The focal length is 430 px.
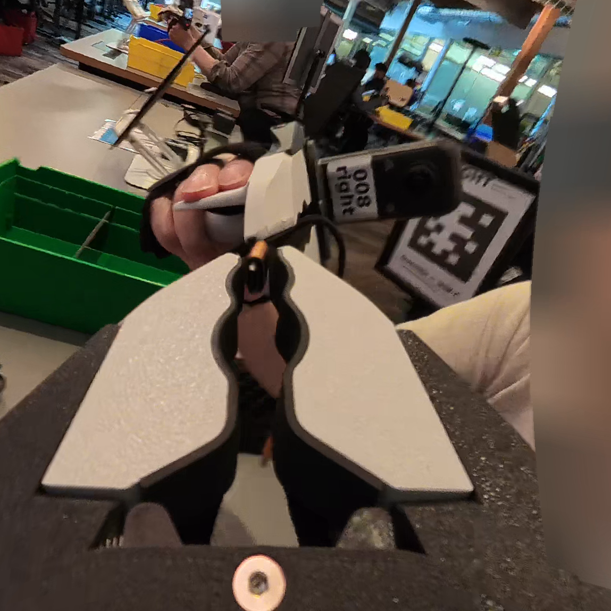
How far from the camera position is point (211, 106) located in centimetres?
179.1

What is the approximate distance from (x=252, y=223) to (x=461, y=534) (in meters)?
0.117

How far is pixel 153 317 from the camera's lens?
94 millimetres

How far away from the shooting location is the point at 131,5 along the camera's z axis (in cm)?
185.8

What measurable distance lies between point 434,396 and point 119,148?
4.058 feet

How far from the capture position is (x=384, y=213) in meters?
0.275

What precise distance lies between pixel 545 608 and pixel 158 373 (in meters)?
0.066

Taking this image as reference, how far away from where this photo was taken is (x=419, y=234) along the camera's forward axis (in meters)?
0.912

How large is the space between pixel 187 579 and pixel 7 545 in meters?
0.026

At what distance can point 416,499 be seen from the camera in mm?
66

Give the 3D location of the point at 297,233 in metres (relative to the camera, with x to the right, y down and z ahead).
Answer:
(-0.005, -0.037, 0.210)

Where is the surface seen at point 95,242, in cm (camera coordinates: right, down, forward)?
(-31.6, -9.7, 60.8)

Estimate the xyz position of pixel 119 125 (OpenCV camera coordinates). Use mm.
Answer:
(-508, -491, 1088)

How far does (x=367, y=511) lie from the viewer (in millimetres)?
63

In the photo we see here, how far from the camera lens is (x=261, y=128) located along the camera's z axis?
2097 mm

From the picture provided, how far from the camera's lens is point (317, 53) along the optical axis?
1.726 metres
